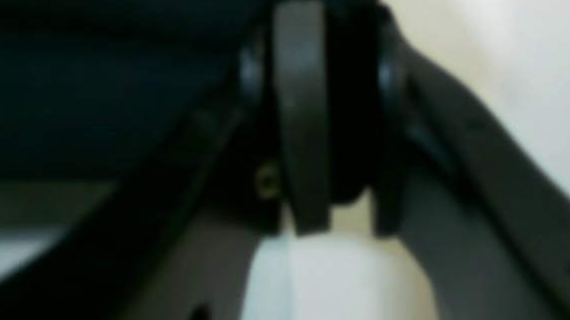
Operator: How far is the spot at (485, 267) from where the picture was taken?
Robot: 6.7 centimeters
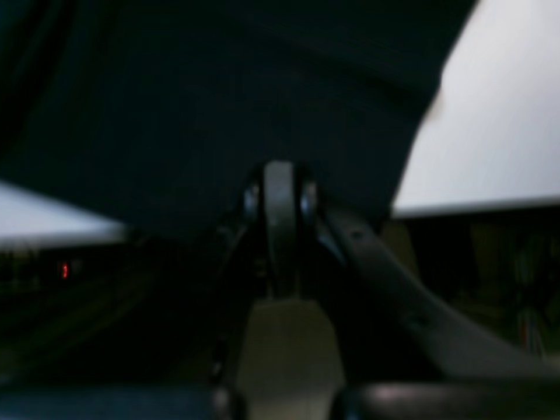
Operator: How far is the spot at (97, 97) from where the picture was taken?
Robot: 14.9 centimeters
